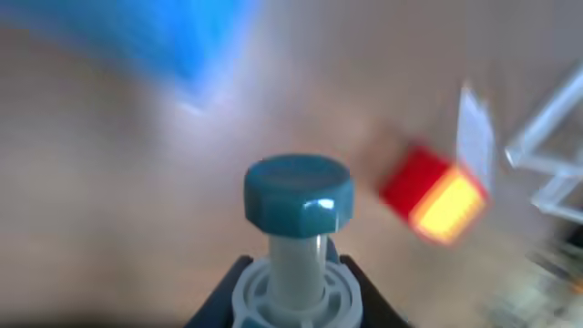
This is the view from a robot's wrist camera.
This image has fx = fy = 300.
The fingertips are 14.5cm off the floor.
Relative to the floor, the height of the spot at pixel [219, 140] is 0.0cm.
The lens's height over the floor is 19.5cm.
